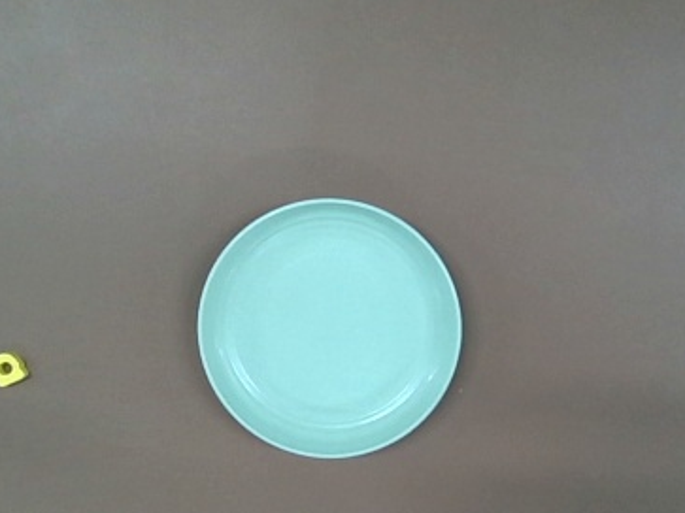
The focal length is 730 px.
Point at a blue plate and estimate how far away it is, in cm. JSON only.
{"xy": [331, 325], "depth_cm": 57.2}
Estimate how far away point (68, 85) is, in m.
0.542
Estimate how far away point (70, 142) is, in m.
0.550
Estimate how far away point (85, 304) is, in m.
0.576
